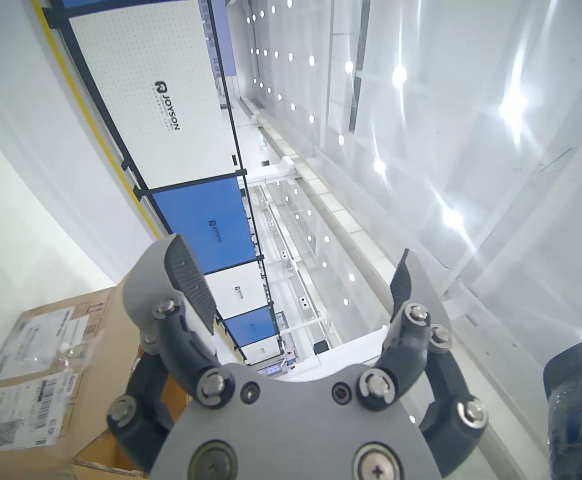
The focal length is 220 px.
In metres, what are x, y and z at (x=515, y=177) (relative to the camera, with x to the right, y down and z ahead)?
(3.393, -0.985, 3.166)

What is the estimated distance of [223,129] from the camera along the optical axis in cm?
214.8

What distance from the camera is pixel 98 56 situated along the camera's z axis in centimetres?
149.9

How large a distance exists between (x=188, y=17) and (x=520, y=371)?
21.905 feet

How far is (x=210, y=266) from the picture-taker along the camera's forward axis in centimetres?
322.0

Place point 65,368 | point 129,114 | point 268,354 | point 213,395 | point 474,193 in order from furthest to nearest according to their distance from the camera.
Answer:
point 268,354 > point 474,193 > point 129,114 > point 65,368 > point 213,395

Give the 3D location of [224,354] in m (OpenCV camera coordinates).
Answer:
(-1.425, 2.231, 4.141)

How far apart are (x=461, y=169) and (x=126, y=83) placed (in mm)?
4914

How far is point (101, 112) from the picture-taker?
67.70 inches

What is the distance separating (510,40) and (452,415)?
4.69 m

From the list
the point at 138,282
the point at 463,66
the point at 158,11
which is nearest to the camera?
the point at 138,282

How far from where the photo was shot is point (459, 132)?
11.983ft

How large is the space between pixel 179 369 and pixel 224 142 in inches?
98.82

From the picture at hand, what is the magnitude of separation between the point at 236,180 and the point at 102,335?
8.057 ft

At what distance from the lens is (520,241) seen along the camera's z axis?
3.32m

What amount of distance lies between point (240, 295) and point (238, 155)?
2.49m

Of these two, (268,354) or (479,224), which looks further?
(268,354)

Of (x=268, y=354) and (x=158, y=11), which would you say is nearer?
(x=158, y=11)

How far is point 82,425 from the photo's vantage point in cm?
19.0

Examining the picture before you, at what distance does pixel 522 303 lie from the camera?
138.19 inches

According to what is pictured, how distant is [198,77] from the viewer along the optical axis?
5.950 feet

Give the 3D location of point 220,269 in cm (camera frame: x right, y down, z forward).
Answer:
(-119.4, 46.0, 333.6)

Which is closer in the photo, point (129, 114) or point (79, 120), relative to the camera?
point (79, 120)
